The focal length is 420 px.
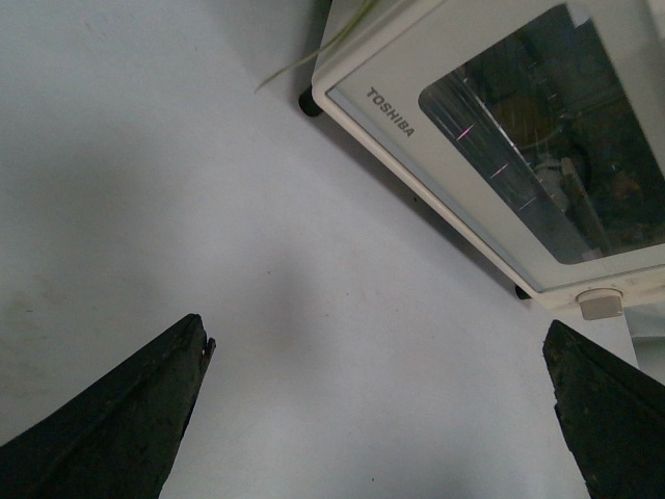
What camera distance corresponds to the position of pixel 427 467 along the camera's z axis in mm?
255

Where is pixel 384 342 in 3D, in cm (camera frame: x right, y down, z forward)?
(3.3, 5.5, 26.2)

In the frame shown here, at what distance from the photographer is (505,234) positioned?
32.6 cm

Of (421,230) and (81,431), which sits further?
(421,230)

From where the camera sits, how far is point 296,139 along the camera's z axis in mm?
262

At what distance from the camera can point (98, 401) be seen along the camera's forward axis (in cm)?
6.9

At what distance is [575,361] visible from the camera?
87 millimetres

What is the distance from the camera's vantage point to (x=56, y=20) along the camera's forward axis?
6.78 inches

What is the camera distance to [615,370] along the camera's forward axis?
78 millimetres

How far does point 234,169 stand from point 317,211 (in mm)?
59

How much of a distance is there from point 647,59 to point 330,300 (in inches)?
7.55

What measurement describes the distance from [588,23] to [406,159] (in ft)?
0.383

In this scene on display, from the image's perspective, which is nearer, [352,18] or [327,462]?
[327,462]

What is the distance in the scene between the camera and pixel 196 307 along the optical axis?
6.97 inches

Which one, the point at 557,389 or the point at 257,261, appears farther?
the point at 257,261

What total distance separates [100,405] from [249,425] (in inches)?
4.76

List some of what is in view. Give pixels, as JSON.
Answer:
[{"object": "oven", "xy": [499, 136]}]

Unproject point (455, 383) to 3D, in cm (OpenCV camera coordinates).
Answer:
(9.2, 9.5, 30.9)
